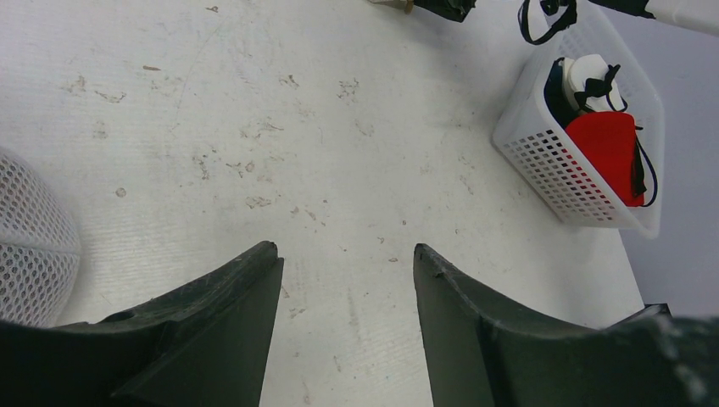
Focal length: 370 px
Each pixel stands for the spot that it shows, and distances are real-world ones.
How far is it from point column 198, row 225 over to point column 119, row 125?
Around 0.096 meters, point to point.
For this image, determine the depth of point column 231, row 366.
I'd estimate 0.094 meters.
What is the distance between the camera and point column 198, row 225?
Point column 198, row 225 sits about 0.287 meters away.
Need depth of point column 317, row 226 from the camera.
I'd estimate 0.341 meters.
